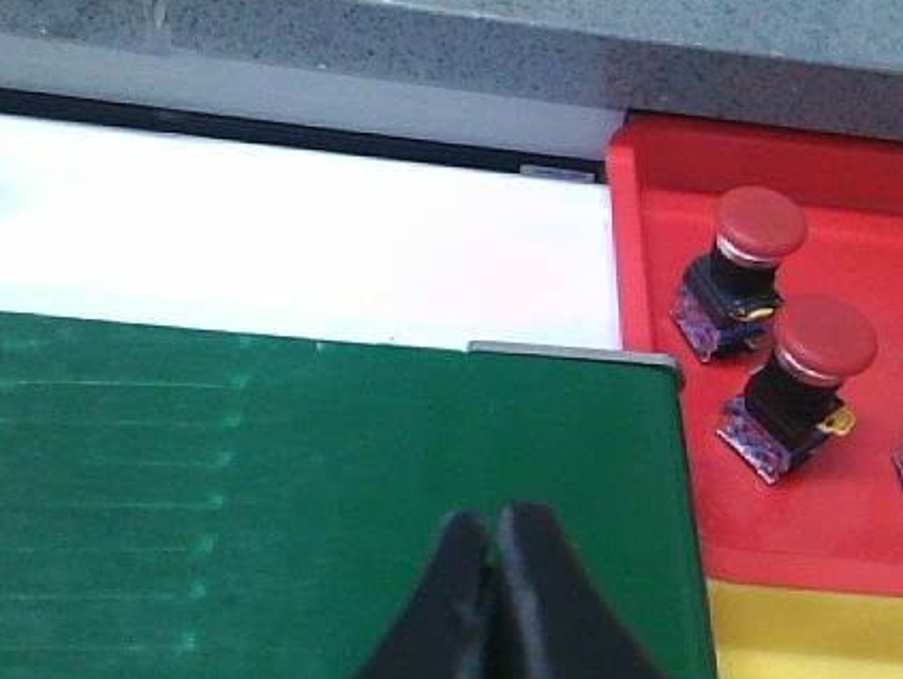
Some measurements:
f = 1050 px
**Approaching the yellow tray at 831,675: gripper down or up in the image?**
down

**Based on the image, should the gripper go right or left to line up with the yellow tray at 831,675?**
right

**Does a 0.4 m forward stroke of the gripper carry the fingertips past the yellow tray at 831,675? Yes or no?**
yes

